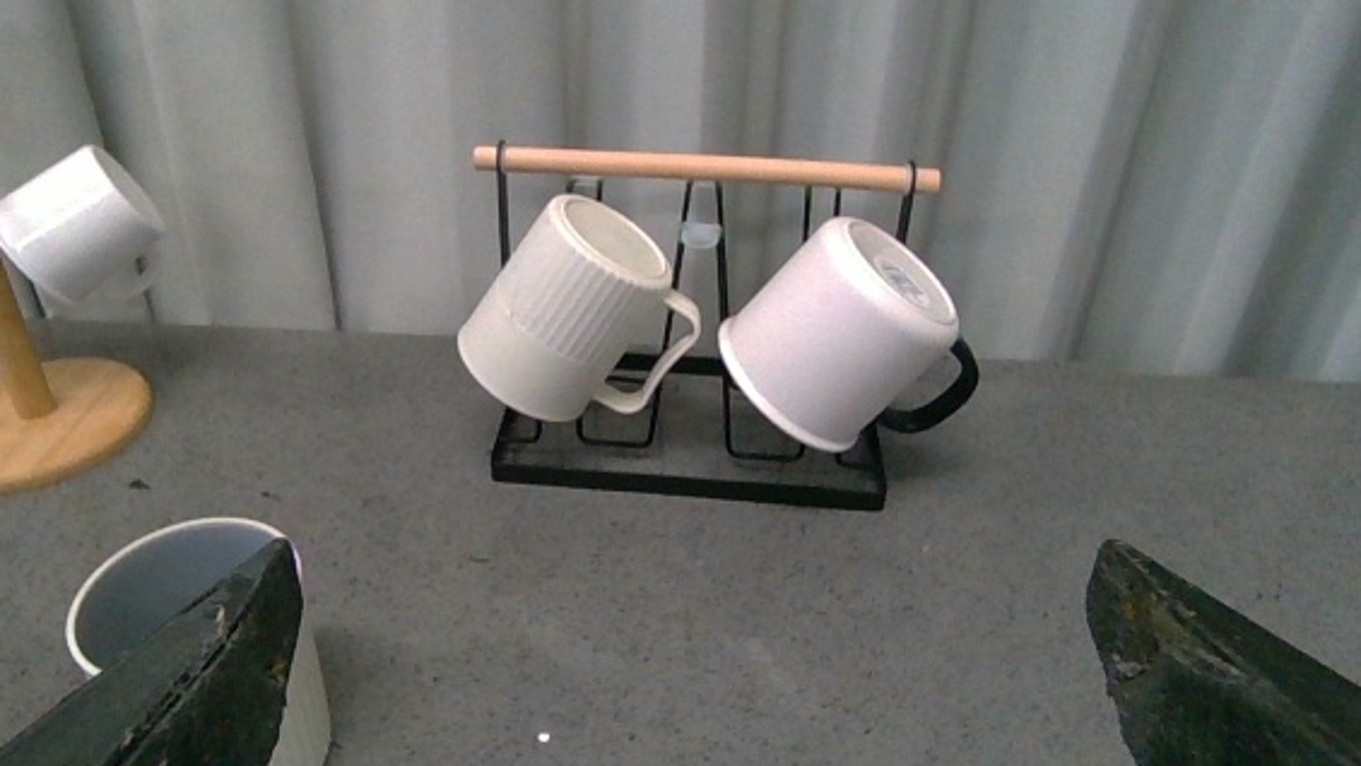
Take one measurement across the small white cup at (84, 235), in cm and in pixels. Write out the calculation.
Real span ≈ 8.0 cm
Edges: (21, 272), (148, 198)
Apparent span = √((148 − 21)² + (272 − 198)²) = 147 px
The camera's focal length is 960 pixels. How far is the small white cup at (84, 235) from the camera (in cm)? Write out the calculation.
Depth = focal length × real span / apparent span = 960 × 8.0 / 147 = 52.2 cm
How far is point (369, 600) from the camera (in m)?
0.480
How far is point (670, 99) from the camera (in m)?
0.610
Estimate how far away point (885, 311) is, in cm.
44.5
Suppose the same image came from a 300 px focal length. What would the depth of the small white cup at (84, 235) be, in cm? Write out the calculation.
Depth = focal length × real span / apparent span = 300 × 8.0 / 147 = 16.3 cm
